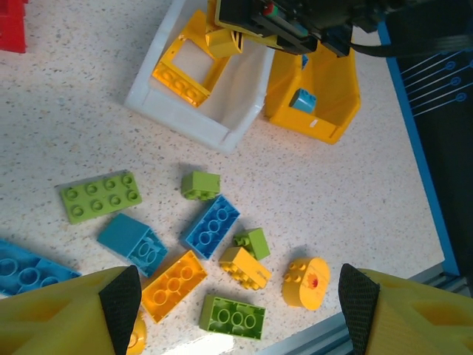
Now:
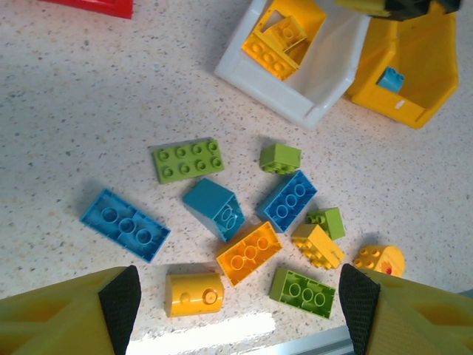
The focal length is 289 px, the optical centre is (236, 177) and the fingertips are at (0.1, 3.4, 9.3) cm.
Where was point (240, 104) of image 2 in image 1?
[157, 133]
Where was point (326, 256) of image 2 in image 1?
[252, 277]
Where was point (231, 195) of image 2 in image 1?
[147, 229]
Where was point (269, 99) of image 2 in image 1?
[183, 128]
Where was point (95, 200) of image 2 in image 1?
out of view
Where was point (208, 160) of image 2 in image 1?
[124, 194]
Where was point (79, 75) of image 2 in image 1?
out of view
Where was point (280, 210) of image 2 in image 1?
[203, 237]
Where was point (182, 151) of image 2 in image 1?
[93, 187]
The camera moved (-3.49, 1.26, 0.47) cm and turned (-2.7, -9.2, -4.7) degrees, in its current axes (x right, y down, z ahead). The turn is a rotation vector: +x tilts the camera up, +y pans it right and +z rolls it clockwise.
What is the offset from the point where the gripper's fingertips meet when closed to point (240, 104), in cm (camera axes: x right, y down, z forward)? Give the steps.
Same point in image 1: (157, 133)
Lens distortion: small
Without the rotation = (157, 133) rotated by (2.7, 9.2, 4.7) degrees = (209, 116)
Disparity in x = 209 - 240 = -31 px
Pixels from centre = 209 - 236 = -27 px
Depth = (focal length · move right - pixels from centre · move ahead) / disparity = (289 · (-3.49) - (-27) · 0.47) / (-31) = (-1008.61 - (-12.69)) / (-31) = -995.92 / (-31) = 32.1 cm
Right of the camera = (x - centre x) · depth / focal length = (240 - 236) · 32.1 / 289 = 0.4 cm
Down from the camera = (y - centre y) · depth / focal length = (104 - 177) · 32.1 / 289 = -8.1 cm
Offset = (right, down, depth) - fingertips = (0.4, -8.1, 32.1) - (0.1, 3.4, 9.3) = (0.3, -11.5, 22.8) cm
Is that point where the fingertips would close? no
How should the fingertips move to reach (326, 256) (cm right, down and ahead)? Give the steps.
Same point in image 1: (252, 277)
Lens distortion: small
Without the rotation = (252, 277) rotated by (2.7, 9.2, 4.7) degrees = (291, 267)
Disparity in x = 291 - 326 = -35 px
Pixels from centre = 291 - 236 = 55 px
Depth = (focal length · move right - pixels from centre · move ahead) / disparity = (289 · (-3.49) - 55 · 0.47) / (-35) = (-1008.61 - 25.85) / (-35) = -1034.46 / (-35) = 29.6 cm
Right of the camera = (x - centre x) · depth / focal length = (326 - 236) · 29.6 / 289 = 9.2 cm
Down from the camera = (y - centre y) · depth / focal length = (256 - 177) · 29.6 / 289 = 8.1 cm
Offset = (right, down, depth) - fingertips = (9.2, 8.1, 29.6) - (0.1, 3.4, 9.3) = (9.1, 4.7, 20.3) cm
Is that point where the fingertips would close? no
